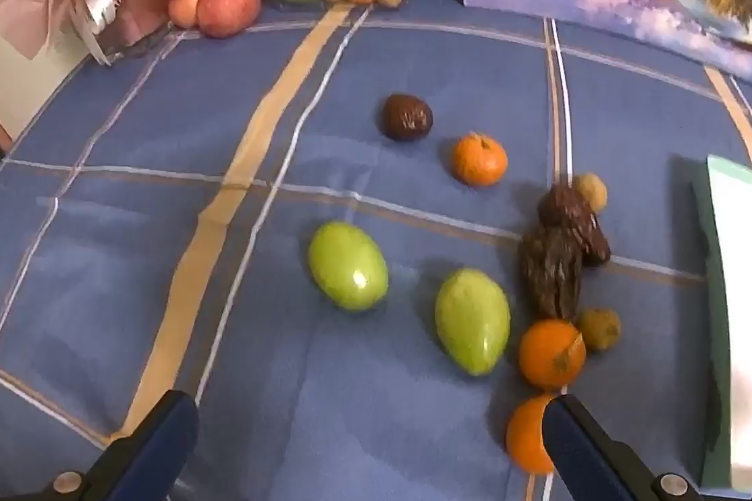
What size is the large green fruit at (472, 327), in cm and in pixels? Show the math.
Physical span ≈ 5.2 cm
Edge pixels: (472, 269), (472, 374)
Span in the image = 374 - 269 = 105 px
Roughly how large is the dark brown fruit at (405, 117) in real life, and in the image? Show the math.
Physical span ≈ 3.5 cm
Edge pixels: (382, 117), (432, 117)
Span in the image = 432 - 382 = 50 px
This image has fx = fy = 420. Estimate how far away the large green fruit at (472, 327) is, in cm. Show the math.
Distance from the camera = focal length * physical span / span in the image = 420 * 5.2 / 105 = 20.8 cm
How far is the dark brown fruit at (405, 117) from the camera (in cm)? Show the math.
Distance from the camera = focal length * physical span / span in the image = 420 * 3.5 / 50 = 29.4 cm
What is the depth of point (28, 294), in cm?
27.2
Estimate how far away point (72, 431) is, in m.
0.21
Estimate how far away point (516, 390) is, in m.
0.20
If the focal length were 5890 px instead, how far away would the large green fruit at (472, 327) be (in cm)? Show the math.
Distance from the camera = focal length * physical span / span in the image = 5890 * 5.2 / 105 = 291.7 cm
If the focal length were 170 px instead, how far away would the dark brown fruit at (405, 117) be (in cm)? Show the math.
Distance from the camera = focal length * physical span / span in the image = 170 * 3.5 / 50 = 11.9 cm
